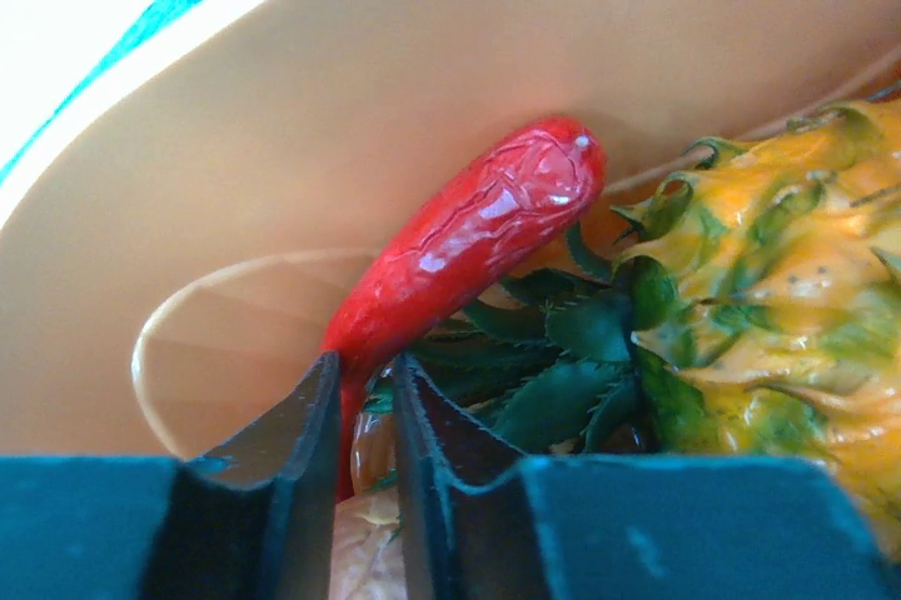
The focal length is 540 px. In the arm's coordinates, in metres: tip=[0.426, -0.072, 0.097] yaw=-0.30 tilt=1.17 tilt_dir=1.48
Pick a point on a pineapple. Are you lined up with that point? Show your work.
Pineapple: at (722, 340)
Spot straight below the gripper: (365, 362)
Error right in the image ≈ 0.082 m
Error up in the image ≈ -0.003 m
Image right, in the arm's axes = (cos(yaw), sin(yaw)) = (cos(-0.30), sin(-0.30)) = (0.955, -0.296)
Image up, in the arm's axes = (-sin(yaw), cos(yaw)) = (0.296, 0.955)
Move = error right × image right + error up × image up = 0.082 × (0.955, -0.296) + (-0.003) × (0.296, 0.955) = (0.077, -0.027) m
Goal = tip + move = (0.426, -0.072) + (0.077, -0.027) = (0.503, -0.099) m
Length of the move = √(0.077² + (-0.027)²) = 0.082 m
Lined up (within 0.02 m)? 0.082 ≥ 0.02, so no
